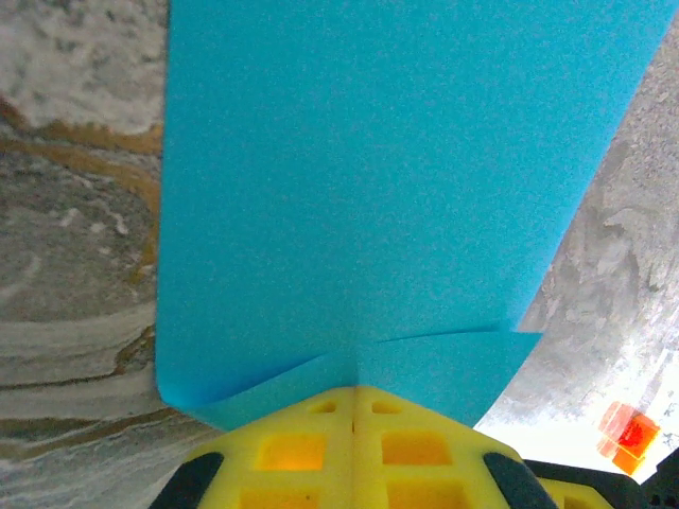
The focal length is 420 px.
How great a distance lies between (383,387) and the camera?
0.10 metres

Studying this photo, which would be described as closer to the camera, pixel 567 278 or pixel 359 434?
pixel 359 434

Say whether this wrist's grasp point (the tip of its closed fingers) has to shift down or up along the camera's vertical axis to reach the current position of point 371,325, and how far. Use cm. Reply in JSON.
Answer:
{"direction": "up", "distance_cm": 2.1}

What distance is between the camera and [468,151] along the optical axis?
80 mm

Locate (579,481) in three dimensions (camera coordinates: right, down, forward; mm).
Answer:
(78, 75, 136)

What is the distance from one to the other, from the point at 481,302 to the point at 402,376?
0.094 feet

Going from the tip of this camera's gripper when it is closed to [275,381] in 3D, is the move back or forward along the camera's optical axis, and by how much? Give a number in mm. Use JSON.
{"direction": "back", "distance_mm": 17}

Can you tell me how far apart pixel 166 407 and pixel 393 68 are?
6.3 centimetres

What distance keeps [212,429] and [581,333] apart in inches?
6.27

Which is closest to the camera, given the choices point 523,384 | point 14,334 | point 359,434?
point 14,334

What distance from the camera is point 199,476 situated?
0.06 metres

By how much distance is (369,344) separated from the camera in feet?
0.29

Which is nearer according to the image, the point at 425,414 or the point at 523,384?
the point at 425,414

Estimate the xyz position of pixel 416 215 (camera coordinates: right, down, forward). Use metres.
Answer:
(0.014, -0.007, 0.079)

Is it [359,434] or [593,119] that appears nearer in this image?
[359,434]

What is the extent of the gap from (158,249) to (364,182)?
0.03 meters

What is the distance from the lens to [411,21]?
2.37 inches

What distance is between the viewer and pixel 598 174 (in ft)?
0.39

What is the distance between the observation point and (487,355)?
0.12 metres

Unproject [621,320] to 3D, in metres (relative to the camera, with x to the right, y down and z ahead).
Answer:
(0.136, 0.032, 0.202)

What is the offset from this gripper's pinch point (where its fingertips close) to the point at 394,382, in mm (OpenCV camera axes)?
(10, -5, 5)

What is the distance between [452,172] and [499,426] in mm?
125

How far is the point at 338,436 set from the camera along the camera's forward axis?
0.07 metres

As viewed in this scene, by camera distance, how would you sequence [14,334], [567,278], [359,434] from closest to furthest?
1. [14,334]
2. [359,434]
3. [567,278]

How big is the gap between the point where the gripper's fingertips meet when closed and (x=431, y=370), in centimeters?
2.5

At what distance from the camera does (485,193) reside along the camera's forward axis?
8.9cm
